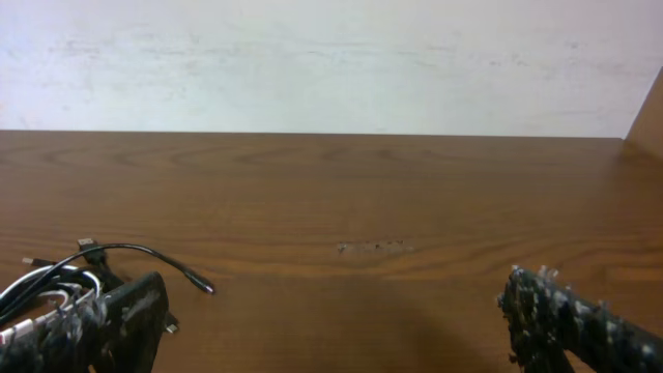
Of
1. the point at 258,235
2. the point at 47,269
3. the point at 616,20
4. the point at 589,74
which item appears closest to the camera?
the point at 47,269

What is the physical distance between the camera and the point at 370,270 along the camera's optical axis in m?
0.330

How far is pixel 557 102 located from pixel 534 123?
0.049 meters

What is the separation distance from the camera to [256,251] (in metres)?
0.351

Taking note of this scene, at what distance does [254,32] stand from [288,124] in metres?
0.158

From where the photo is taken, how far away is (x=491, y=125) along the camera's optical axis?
59.8 cm

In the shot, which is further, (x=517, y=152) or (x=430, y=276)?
(x=517, y=152)

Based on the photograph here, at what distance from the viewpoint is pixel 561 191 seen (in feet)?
1.507

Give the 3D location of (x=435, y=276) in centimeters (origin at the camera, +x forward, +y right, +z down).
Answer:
(32.6, 10.4, 8.9)

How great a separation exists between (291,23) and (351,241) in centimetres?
35.0

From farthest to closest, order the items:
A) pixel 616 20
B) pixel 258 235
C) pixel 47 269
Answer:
pixel 616 20 > pixel 258 235 > pixel 47 269

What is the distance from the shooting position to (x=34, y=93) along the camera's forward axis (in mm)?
574

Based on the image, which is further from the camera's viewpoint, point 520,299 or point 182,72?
point 182,72

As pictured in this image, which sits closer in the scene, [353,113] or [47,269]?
[47,269]

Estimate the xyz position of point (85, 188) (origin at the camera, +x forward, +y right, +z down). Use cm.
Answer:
(44.8, -32.7, 0.4)

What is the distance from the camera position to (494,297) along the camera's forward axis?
0.997 ft

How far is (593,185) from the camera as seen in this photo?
1.556ft

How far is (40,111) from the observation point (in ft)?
1.939

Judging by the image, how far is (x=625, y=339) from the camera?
0.060 metres

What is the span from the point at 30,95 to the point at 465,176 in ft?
2.412

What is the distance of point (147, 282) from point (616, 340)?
103 millimetres

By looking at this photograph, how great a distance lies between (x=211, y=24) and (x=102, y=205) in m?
0.307

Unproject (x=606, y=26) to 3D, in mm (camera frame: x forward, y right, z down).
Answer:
(512, 428, -244)
